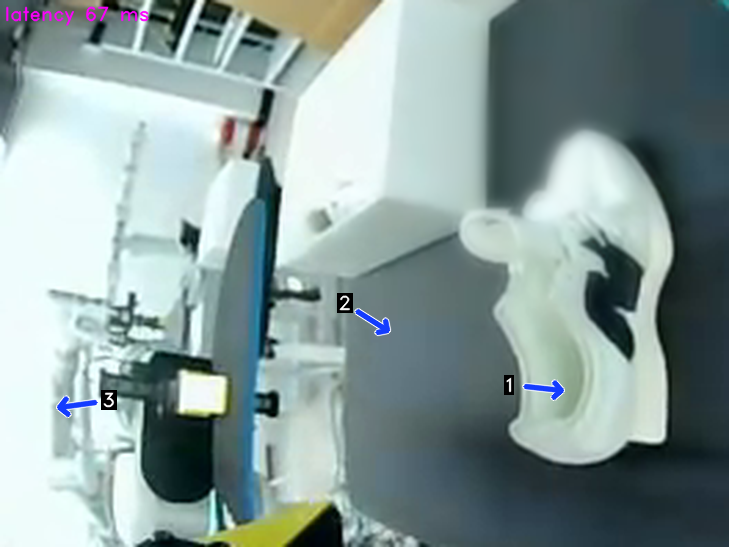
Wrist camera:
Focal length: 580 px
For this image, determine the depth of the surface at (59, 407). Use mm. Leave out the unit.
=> 1506
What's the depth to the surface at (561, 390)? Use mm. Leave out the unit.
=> 442
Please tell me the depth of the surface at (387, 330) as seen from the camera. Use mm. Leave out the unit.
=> 870
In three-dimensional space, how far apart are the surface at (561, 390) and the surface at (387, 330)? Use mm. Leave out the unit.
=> 446
